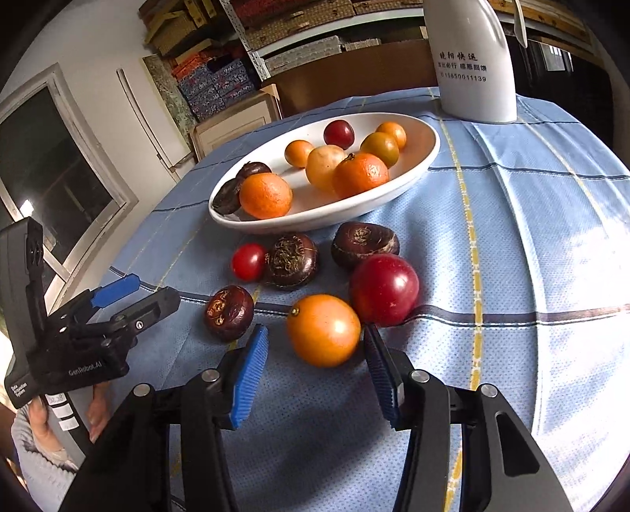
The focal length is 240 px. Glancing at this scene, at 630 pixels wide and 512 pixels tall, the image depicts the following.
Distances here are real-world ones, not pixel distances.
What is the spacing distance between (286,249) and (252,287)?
0.155 ft

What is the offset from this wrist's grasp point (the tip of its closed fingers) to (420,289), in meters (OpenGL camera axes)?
(0.061, 0.024, -0.006)

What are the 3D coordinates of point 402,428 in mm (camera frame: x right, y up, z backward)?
(28, -53, -64)

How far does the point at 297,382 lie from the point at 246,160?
0.976ft

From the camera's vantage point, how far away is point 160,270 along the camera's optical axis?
0.897ft

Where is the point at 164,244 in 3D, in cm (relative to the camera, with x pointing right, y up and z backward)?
(-23.7, 3.7, -32.3)

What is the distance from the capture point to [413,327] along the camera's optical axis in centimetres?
11.7

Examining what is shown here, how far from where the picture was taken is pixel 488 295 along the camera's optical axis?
11.6cm

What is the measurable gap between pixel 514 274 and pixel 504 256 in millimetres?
16

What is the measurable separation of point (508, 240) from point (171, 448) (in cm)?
27.9

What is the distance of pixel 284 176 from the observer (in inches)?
11.42

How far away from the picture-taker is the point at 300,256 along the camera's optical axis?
16.1cm

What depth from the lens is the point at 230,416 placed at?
0.06 m

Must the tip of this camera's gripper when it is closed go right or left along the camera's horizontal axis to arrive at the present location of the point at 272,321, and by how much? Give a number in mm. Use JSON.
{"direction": "left", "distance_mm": 32}

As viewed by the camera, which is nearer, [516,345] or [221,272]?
[516,345]

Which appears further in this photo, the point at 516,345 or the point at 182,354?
the point at 182,354

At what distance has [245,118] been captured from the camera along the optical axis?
108.6 centimetres

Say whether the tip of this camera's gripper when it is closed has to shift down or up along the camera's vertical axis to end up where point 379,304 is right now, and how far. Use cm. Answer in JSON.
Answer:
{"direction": "up", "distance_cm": 1.9}

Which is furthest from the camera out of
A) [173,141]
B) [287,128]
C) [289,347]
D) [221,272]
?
[173,141]

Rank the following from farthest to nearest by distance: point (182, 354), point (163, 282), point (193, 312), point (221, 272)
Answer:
point (163, 282), point (221, 272), point (193, 312), point (182, 354)

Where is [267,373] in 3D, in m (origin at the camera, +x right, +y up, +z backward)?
(-0.030, -0.065, -0.137)

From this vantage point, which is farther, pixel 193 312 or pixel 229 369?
pixel 193 312

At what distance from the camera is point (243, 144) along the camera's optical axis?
53.2 cm

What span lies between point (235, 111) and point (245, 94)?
0.485 feet

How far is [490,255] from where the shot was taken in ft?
0.43

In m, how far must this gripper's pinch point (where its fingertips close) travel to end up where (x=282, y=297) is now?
0.05

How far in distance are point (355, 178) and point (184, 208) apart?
353 mm
